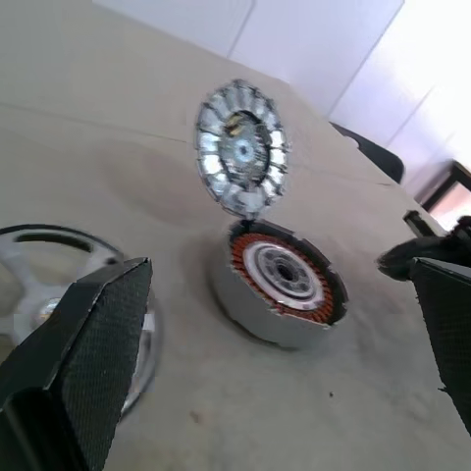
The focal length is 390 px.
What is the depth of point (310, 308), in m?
0.237
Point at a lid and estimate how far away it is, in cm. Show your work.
Location: (241, 144)
Opposite edges: (220, 88), (262, 211)
Size in the image = sqrt((262 - 220)^2 + (211 - 88)^2) = 130 px
True size ≈ 8.6 cm
Distance = focal length * true size / size in the image = 390 * 8.6 / 130 = 25.8 cm
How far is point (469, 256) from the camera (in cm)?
28.2
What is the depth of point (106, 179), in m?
0.261
